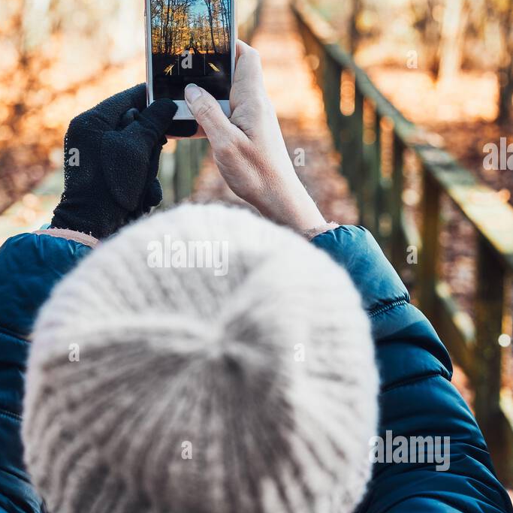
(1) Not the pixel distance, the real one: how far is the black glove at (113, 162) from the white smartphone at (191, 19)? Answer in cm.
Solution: Best guess: 18.0 cm.
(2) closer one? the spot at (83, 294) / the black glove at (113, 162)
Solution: That would be the spot at (83, 294).
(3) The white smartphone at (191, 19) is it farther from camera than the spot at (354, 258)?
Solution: Yes
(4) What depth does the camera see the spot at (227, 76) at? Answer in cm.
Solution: It's 117.7 cm away.
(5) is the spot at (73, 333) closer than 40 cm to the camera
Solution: No
